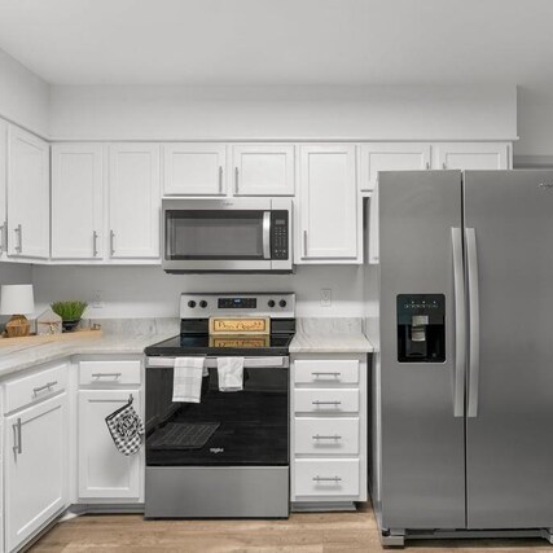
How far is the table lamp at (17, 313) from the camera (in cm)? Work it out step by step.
Edge pixels: (16, 284), (18, 337)
True span ≈ 29.5 cm
Apparent span = √((18 − 16)² + (337 − 284)²) = 53 px
Focal length ≈ 490 px
Depth = focal length × true span ÷ apparent span = 490 × 29.5 ÷ 53 = 272.7 cm
